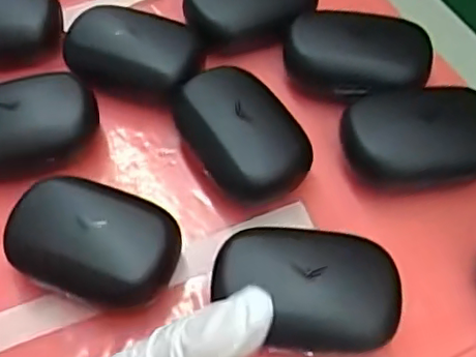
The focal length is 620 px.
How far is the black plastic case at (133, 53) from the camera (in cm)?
38.3
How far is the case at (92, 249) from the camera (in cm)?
31.2
